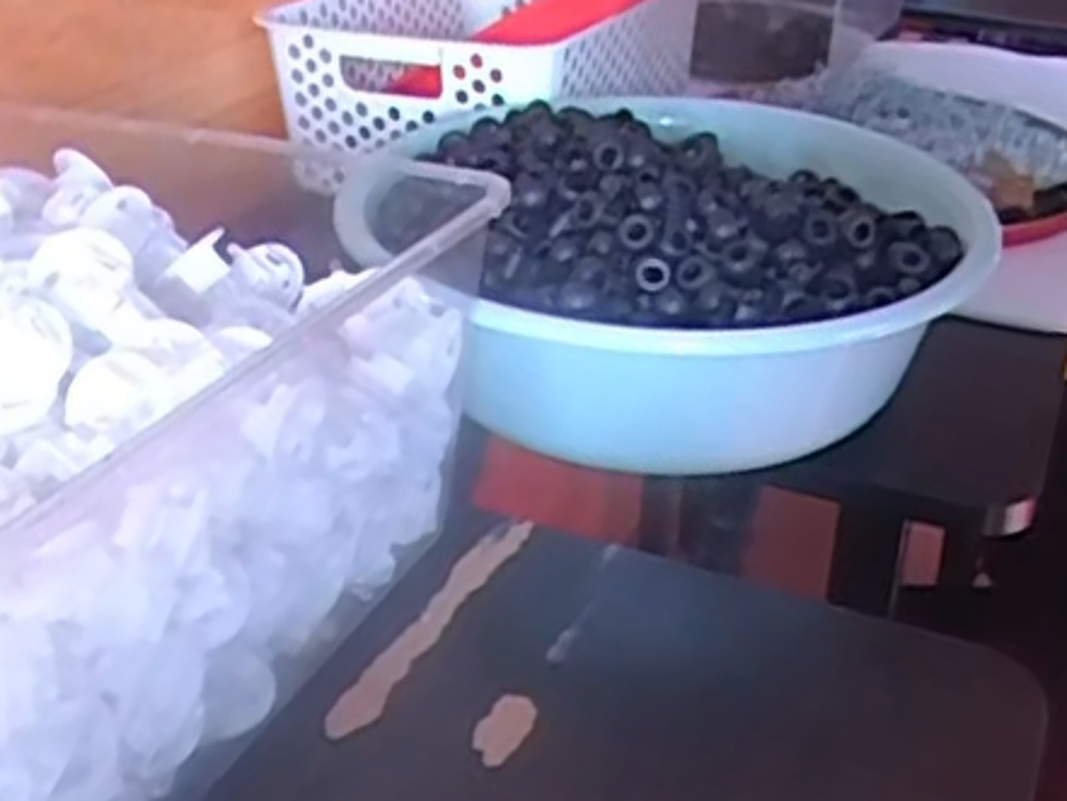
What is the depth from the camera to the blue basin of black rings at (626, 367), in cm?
64.8
